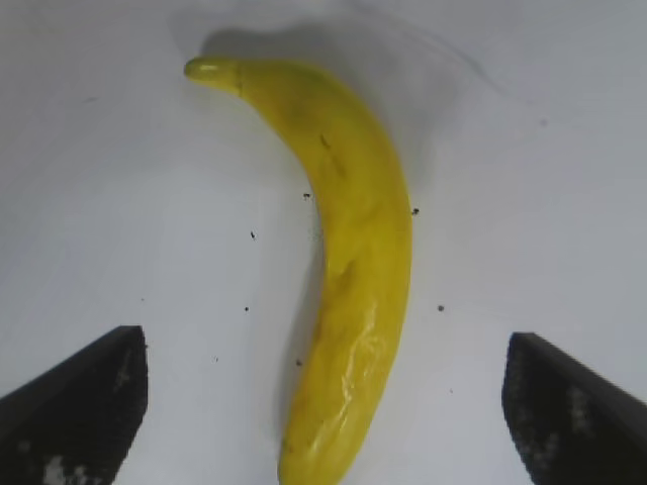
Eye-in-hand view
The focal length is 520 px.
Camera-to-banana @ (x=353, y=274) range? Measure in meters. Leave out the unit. 0.197
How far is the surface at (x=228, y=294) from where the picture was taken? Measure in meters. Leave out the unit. 0.231
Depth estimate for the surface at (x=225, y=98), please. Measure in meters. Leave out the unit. 0.224
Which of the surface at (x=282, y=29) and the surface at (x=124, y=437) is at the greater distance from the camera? surface at (x=282, y=29)
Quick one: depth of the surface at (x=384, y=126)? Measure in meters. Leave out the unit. 0.226
